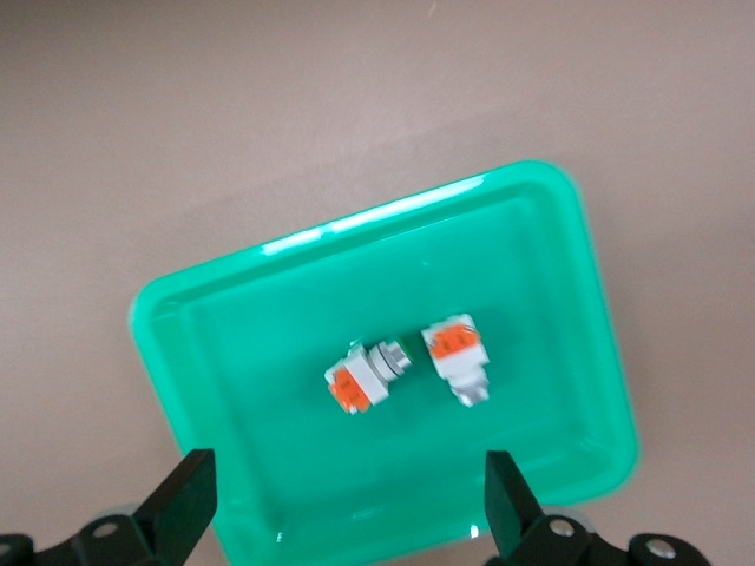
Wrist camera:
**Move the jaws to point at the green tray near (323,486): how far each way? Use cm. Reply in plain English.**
Shift it 3.8 cm left and 12.0 cm down.

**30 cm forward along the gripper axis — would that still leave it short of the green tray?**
no

